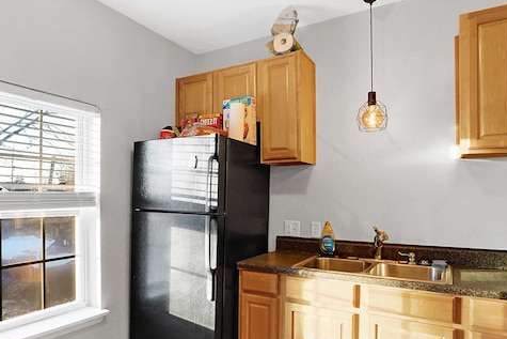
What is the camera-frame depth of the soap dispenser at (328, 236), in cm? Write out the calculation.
Opposite edges: (327, 220), (327, 256)
Physical span parallel to the image plane ~ 25.0 cm
Span in the image = 256 - 220 = 36 px
Focal length ~ 360 px
Depth = focal length * physical span / span in the image = 360 * 25.0 / 36 = 250.0 cm
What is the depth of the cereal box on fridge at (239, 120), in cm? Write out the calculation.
Opposite edges: (249, 96), (249, 144)
Physical span parallel to the image plane ~ 33.1 cm
Span in the image = 144 - 96 = 48 px
Depth = focal length * physical span / span in the image = 360 * 33.1 / 48 = 248.2 cm
